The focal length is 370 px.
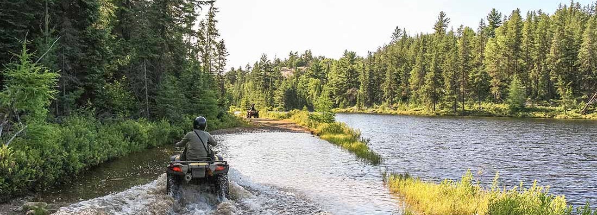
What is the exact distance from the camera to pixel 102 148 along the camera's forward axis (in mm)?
15695

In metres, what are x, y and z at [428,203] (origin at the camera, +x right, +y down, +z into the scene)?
(3.46, 2.55, 9.90)

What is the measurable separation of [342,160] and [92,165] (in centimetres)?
1143

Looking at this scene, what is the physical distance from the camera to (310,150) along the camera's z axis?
22922 mm

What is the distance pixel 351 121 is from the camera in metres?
61.5

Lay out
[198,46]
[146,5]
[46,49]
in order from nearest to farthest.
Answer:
[46,49], [146,5], [198,46]

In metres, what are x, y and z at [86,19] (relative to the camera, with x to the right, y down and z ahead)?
(-11.17, -4.65, 19.64)

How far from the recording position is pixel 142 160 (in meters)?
17.2

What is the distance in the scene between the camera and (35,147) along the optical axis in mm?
11211

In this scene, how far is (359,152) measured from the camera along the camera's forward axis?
839 inches

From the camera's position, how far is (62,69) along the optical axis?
18.3m

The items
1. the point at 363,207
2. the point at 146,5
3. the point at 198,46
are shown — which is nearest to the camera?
the point at 363,207

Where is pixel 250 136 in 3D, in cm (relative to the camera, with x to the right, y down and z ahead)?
(-415, 247, 3231)

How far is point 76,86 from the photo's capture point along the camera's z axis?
1955 centimetres

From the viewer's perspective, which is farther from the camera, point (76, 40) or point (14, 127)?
point (76, 40)

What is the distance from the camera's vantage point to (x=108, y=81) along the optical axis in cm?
2720

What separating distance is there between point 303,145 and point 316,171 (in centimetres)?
980

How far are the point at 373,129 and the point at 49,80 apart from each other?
3624 centimetres

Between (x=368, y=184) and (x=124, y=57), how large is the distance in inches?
742

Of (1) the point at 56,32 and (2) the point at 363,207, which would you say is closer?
(2) the point at 363,207

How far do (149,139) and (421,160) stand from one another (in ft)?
51.4

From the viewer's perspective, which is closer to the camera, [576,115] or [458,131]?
[458,131]

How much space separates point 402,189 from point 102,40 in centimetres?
1745
